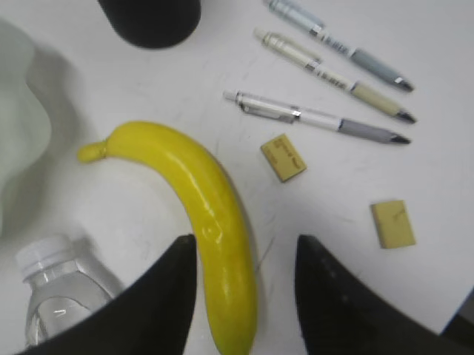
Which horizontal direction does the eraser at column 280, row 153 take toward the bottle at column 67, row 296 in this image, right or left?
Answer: Left.
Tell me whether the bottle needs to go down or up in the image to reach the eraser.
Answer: Up.
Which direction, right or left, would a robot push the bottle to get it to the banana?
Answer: Right.
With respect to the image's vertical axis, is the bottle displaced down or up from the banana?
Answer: Down.
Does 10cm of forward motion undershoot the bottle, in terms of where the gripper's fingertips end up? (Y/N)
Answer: N.
